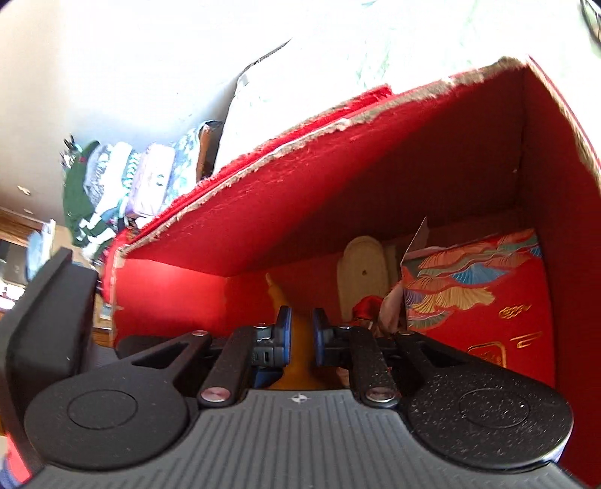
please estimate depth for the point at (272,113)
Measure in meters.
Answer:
0.336
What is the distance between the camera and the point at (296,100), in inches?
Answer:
12.3
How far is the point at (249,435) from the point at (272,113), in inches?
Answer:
14.1
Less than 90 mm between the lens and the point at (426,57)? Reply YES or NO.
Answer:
NO.
